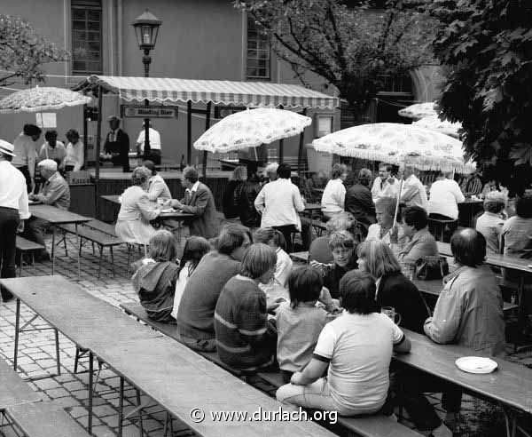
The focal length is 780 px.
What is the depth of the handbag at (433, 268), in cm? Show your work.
Edge pixels: (415, 268), (448, 268)
Real size: about 34.8 cm
Apparent size = 448 - 415 = 33 px
Distance = focal length * real size / apparent size = 780 * 34.8 / 33 = 822.5 cm
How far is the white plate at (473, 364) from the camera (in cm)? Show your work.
Edge pixels: (455, 363), (497, 366)
Real size: about 27.4 cm
Apparent size = sqrt((497 - 455)^2 + (366 - 363)^2) = 42 px
Distance = focal length * real size / apparent size = 780 * 27.4 / 42 = 508.9 cm
